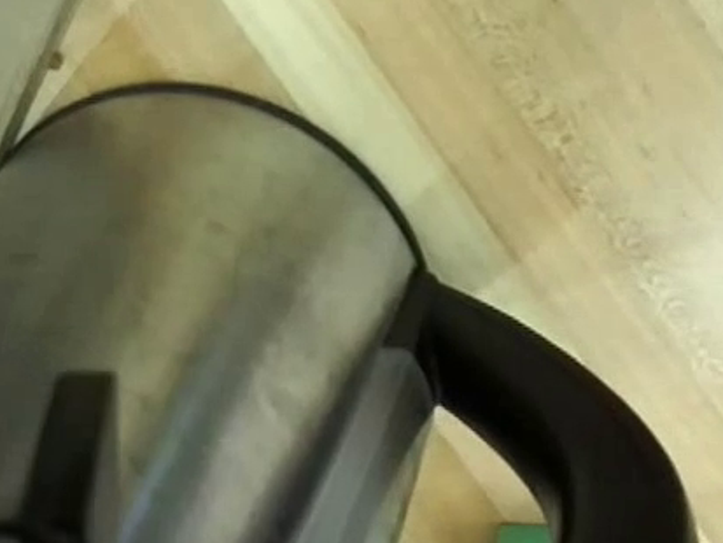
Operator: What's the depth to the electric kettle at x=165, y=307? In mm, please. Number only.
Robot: 296
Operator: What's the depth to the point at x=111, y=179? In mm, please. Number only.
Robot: 334
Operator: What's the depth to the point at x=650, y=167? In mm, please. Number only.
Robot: 368
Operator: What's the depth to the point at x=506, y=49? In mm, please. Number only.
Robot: 358
